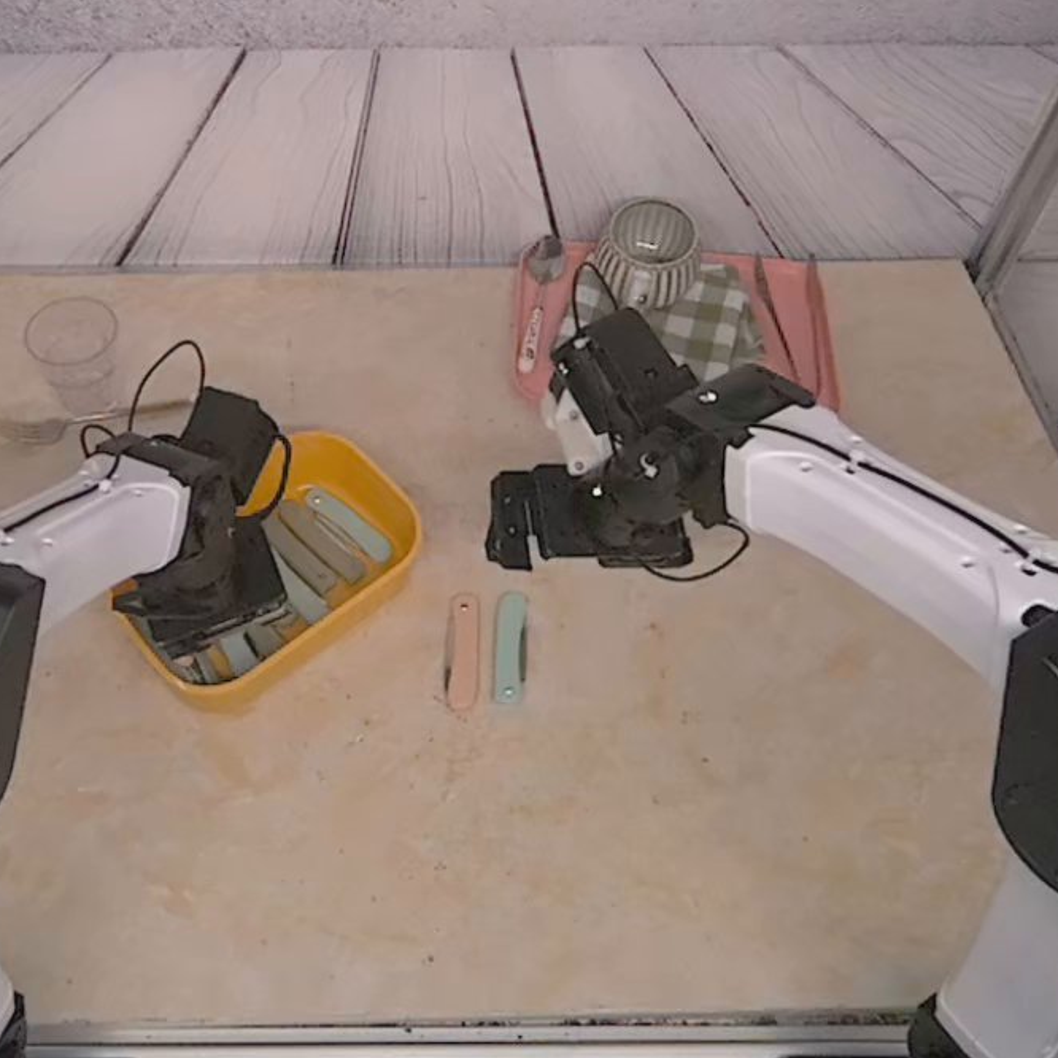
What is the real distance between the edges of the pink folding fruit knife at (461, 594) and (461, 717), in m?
0.097
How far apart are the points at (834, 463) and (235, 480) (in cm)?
38.8
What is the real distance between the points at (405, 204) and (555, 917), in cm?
67.0
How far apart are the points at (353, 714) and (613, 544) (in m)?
0.272
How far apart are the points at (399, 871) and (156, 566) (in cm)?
32.6
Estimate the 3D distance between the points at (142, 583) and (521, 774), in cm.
31.7
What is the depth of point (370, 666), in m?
0.955
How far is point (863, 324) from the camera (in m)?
1.186
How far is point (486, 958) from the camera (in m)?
0.813
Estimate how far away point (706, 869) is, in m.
0.852
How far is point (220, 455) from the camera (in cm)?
79.6
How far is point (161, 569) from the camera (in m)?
0.695
